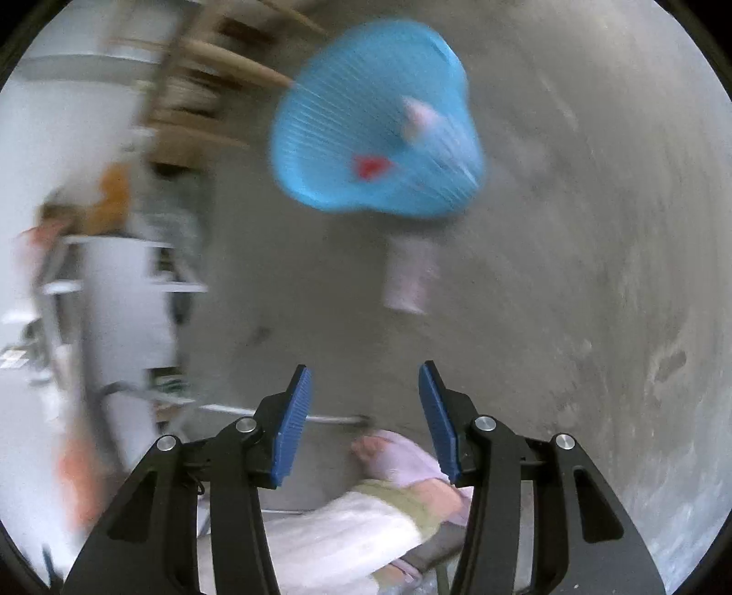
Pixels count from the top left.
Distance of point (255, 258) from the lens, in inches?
29.2 inches

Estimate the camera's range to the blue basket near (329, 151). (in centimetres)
35.4 centimetres

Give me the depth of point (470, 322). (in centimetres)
38.6 centimetres

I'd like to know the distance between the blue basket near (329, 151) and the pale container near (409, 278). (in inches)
9.2 inches

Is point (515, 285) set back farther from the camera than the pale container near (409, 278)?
nope

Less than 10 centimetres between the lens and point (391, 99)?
nope

